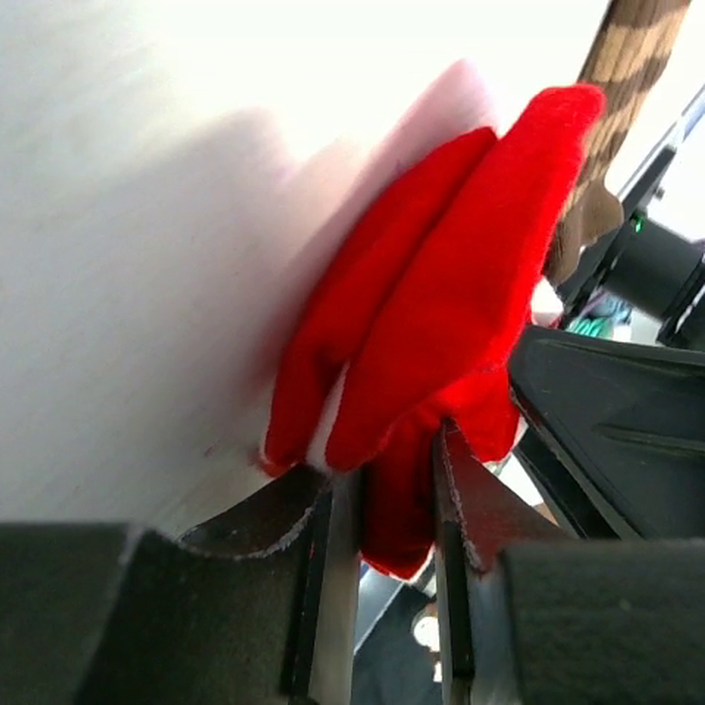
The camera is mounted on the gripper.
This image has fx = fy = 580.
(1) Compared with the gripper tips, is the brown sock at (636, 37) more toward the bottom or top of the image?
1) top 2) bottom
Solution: 1
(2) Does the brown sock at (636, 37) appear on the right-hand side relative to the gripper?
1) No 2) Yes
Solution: 2
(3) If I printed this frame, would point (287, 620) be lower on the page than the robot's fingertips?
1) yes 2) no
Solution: 1
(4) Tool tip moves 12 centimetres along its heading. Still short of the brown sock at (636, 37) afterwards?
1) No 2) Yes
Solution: 1
